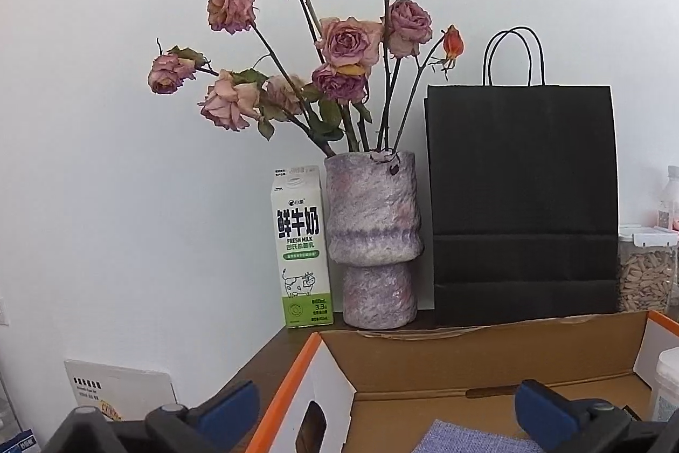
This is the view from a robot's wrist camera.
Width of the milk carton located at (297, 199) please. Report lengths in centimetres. 7.0 centimetres
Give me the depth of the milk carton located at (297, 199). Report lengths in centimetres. 54.2 centimetres
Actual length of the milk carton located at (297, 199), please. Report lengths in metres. 0.231 metres
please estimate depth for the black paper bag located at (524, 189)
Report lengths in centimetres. 48.6 centimetres
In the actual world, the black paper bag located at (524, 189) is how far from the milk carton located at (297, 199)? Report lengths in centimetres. 30.6 centimetres
